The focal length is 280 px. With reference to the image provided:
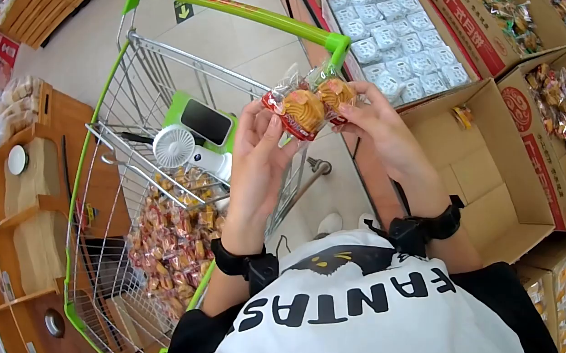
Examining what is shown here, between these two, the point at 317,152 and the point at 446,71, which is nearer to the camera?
the point at 446,71

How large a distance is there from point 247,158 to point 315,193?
1095mm

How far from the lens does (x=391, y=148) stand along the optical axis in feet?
0.866

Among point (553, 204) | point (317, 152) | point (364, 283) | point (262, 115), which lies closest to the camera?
point (364, 283)

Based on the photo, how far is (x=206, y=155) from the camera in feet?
1.942

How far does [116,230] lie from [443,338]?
1615mm

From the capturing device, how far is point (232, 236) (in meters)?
0.304

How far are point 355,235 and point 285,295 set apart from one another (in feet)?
0.760

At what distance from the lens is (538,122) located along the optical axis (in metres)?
0.372

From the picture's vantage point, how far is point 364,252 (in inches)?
12.84

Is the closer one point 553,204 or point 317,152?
point 553,204

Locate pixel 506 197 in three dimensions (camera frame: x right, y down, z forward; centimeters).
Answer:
(57.9, 5.8, 55.5)

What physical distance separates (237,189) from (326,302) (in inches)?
5.53

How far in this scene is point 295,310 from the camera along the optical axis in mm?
222

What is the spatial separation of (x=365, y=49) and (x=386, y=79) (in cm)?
9.1

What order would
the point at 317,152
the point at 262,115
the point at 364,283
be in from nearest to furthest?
the point at 364,283 < the point at 262,115 < the point at 317,152

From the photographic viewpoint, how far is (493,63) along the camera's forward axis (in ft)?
1.520

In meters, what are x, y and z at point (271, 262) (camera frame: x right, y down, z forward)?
(-0.014, 0.096, 0.300)

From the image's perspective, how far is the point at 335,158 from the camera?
4.262 ft

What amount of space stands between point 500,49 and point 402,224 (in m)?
0.479

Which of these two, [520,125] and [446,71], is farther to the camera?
[446,71]

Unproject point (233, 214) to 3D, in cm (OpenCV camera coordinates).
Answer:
(-5.3, 4.1, 29.4)

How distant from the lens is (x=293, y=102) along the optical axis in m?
0.273
